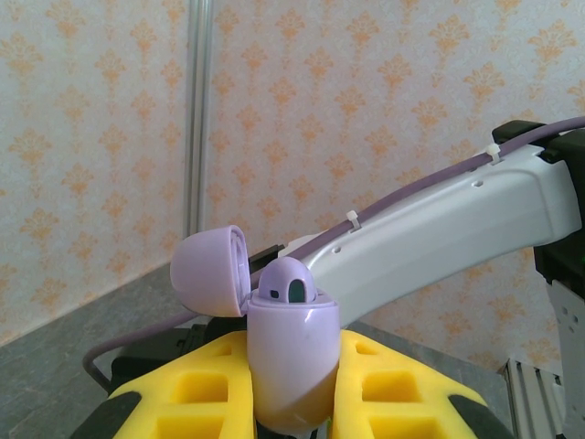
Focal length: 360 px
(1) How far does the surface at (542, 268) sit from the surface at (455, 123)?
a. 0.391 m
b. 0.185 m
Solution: a
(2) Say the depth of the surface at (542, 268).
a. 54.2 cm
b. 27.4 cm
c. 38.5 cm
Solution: b
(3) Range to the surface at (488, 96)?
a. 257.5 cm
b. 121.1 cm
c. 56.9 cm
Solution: c
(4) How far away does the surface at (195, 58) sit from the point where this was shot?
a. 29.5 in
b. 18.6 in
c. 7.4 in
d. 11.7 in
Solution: a
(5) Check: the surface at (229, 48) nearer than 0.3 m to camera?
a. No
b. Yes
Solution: a
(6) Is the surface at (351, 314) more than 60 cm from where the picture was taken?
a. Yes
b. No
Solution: b
